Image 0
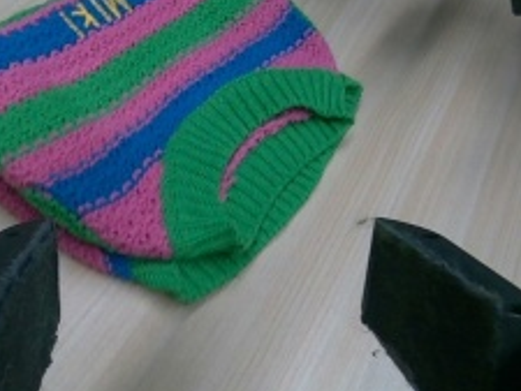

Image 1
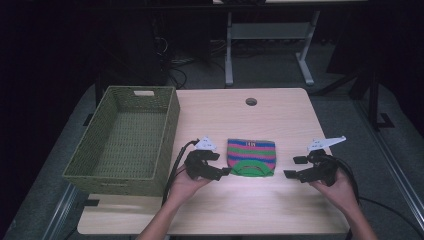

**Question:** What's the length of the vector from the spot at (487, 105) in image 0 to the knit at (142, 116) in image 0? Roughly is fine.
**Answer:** Roughly 19 cm.

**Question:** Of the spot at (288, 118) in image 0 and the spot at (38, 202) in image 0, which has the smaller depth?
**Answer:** The spot at (38, 202) in image 0.

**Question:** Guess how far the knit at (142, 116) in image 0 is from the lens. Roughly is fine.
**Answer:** Roughly 19 cm.

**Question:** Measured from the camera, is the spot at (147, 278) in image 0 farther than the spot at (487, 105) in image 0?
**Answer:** No.

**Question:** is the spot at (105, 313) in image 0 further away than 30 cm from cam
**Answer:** No.

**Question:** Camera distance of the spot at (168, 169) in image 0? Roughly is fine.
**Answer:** Roughly 18 cm.

